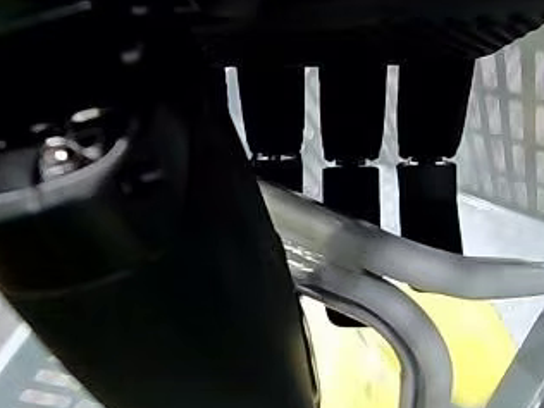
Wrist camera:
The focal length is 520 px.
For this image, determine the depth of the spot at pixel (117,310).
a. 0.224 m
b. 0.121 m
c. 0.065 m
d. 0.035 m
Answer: c
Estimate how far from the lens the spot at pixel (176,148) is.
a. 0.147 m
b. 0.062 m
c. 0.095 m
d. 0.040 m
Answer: b
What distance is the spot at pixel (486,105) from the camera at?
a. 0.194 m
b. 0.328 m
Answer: b
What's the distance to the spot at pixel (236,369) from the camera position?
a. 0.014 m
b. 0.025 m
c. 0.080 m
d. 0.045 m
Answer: c
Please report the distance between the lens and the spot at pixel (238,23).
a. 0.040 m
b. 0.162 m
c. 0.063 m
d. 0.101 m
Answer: c
